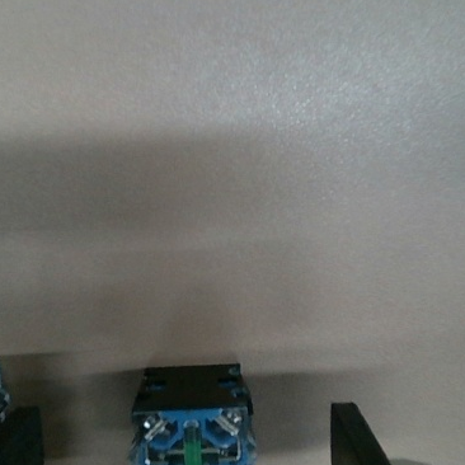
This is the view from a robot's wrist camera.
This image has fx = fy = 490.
**How far are you from the green-marked switch at [191, 449]? Measure from the fingertips. (Unit: inches)**
1in.

